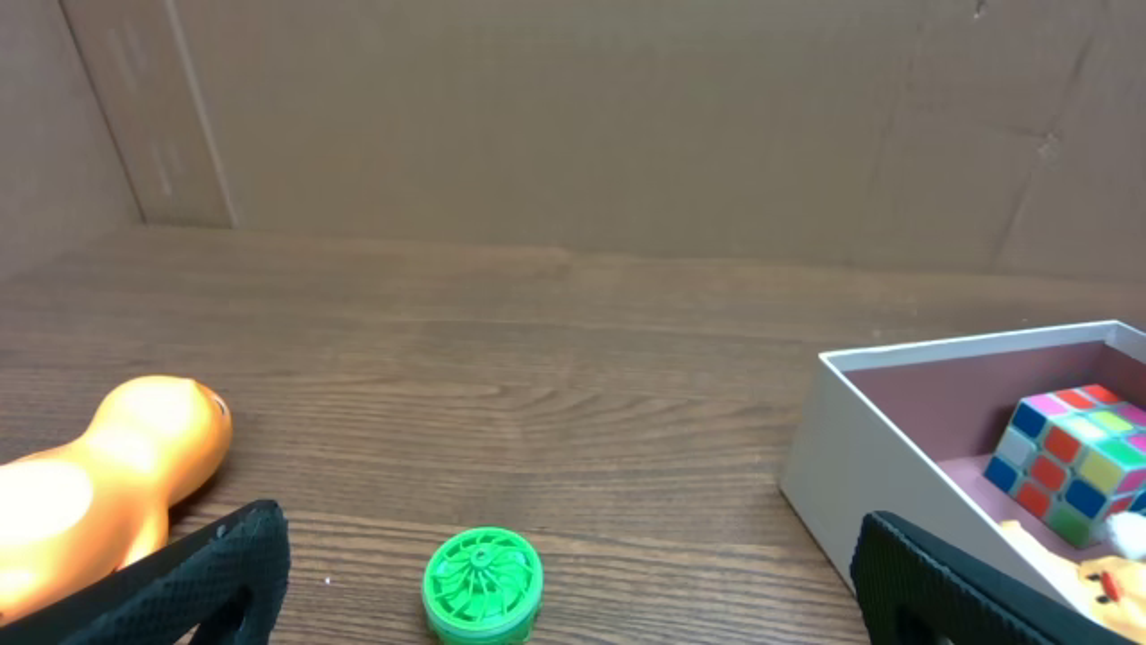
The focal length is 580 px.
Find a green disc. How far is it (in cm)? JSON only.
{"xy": [484, 581], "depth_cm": 24.2}
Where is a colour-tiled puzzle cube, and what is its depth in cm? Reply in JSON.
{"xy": [1068, 463], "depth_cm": 29.0}
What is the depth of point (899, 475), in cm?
20.8
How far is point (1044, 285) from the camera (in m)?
0.564
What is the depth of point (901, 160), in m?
0.541
